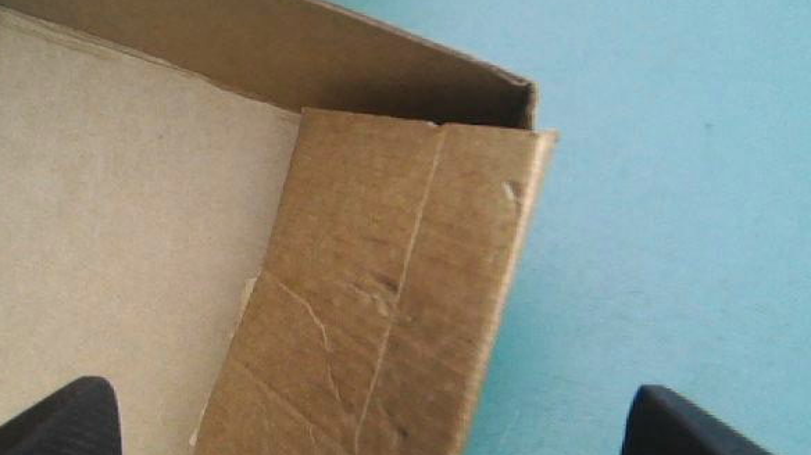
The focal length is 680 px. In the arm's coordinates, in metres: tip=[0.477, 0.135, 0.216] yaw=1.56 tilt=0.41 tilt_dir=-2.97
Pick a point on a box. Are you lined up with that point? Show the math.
Box: pixel (182, 156)
Spot straight below the gripper: (381, 397)
Gap right in the image ≈ -0.081 m
Gap up in the image ≈ 0.070 m
Image right, in the arm's axes = (cos(yaw), sin(yaw)) = (cos(1.56), sin(1.56)) = (0.011, 1.000)
Image up, in the arm's axes = (-sin(yaw), cos(yaw)) = (-1.000, 0.011)
Move = gap right × image right + gap up × image up = -0.081 × (0.011, 1.000) + 0.070 × (-1.000, 0.011) = (-0.071, -0.080) m
Target = tip + move = (0.477, 0.135) + (-0.071, -0.080) = (0.406, 0.055) m
Length of the move = √((-0.071)² + (-0.080)²) = 0.107 m
Lined up (within 0.02 m)? 0.107 ≥ 0.02, so no
